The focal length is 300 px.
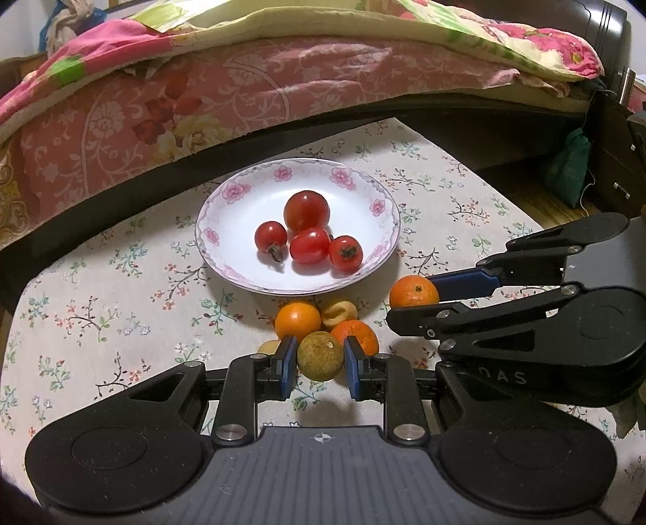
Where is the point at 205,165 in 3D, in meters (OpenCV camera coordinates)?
(-0.136, -0.126, 0.315)

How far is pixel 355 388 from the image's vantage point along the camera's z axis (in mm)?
108

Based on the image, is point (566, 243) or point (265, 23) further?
point (265, 23)

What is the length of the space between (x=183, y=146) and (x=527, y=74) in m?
0.734

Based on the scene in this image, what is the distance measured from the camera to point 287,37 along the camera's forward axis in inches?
11.26

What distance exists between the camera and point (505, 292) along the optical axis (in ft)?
0.822

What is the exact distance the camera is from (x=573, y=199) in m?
0.842

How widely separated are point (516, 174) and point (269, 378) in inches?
41.16

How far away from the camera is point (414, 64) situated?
0.353 metres

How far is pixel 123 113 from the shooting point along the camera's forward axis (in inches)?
9.14

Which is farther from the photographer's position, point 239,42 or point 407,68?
point 407,68

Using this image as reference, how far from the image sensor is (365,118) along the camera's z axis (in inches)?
15.06

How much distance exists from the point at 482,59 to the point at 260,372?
63.5 centimetres

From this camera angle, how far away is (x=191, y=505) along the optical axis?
37 millimetres

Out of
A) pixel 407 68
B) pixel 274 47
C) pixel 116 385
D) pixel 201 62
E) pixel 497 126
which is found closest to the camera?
pixel 116 385

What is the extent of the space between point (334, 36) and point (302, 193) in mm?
247

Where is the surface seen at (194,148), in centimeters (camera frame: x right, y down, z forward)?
(-14.2, -13.8, 29.2)

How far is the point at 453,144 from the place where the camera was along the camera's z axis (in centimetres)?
50.9

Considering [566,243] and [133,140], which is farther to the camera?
[133,140]

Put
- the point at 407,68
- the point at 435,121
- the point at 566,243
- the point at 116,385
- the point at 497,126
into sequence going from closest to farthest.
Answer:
the point at 566,243 < the point at 116,385 < the point at 407,68 < the point at 435,121 < the point at 497,126

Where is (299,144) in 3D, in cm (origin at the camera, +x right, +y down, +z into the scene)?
(-2.9, -16.3, 35.7)

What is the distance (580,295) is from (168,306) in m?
0.278

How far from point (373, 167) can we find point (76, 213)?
1.230ft
